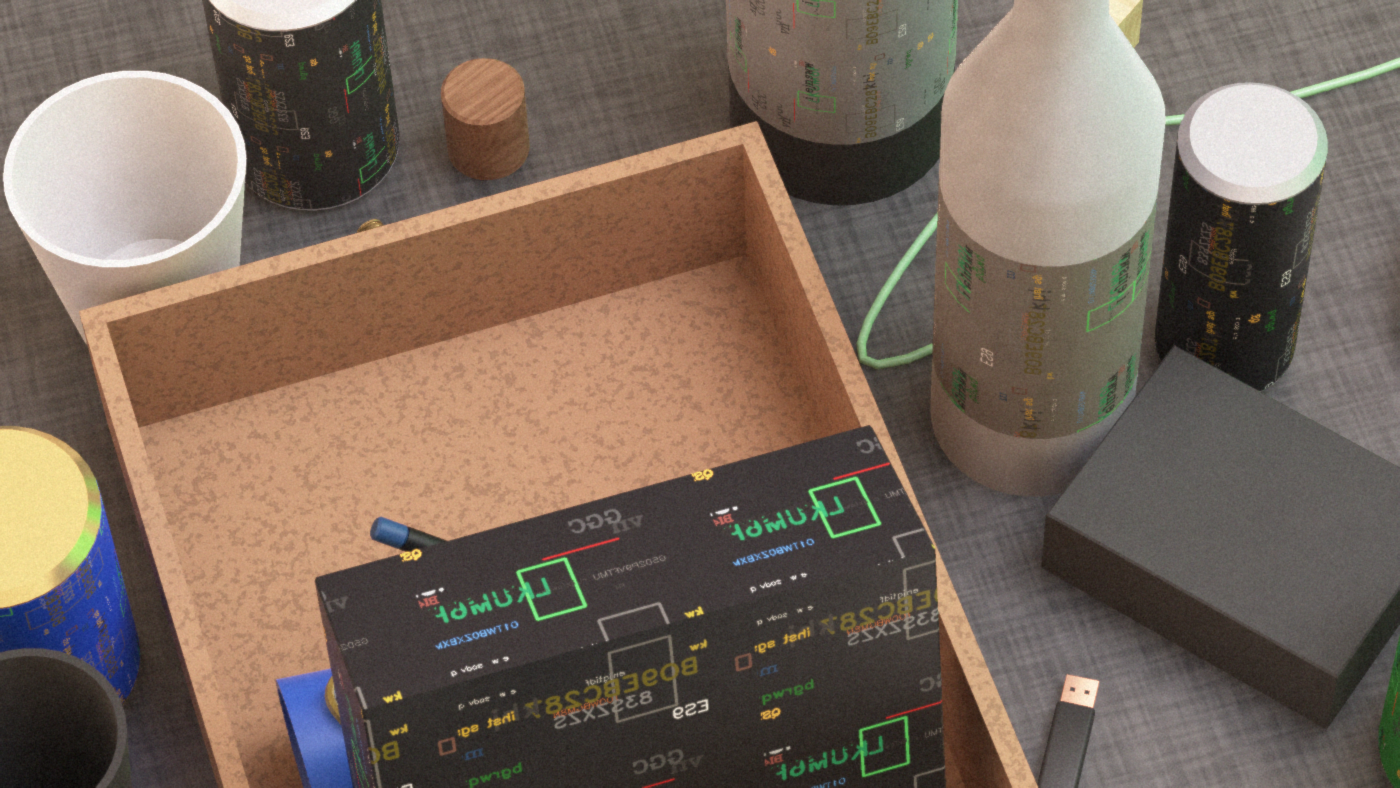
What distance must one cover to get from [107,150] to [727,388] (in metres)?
0.251

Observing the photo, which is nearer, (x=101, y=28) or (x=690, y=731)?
(x=690, y=731)

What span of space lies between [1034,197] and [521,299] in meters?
0.264

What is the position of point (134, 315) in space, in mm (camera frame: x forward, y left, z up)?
(1573, 205, 28)

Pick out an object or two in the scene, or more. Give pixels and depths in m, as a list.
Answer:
- box (1238, 535): 1.553 m
- can (1241, 230): 1.535 m

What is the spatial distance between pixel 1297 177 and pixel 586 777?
0.341m

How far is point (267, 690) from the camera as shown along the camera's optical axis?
1569 millimetres

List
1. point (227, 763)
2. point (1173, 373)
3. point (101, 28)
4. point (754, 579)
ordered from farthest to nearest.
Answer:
point (101, 28) > point (1173, 373) > point (227, 763) > point (754, 579)

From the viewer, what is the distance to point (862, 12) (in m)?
1.583

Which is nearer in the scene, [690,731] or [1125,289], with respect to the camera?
[690,731]

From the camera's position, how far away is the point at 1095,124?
1439 mm

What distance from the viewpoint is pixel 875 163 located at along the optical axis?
5.458 ft

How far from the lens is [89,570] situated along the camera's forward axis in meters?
1.488

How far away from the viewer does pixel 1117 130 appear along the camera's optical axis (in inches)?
56.90

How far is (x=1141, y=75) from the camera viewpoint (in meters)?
1.455

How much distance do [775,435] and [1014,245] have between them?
0.178m

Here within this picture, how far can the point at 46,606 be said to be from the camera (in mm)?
1480

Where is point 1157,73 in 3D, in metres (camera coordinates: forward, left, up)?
(1.715, -0.181, 0.127)
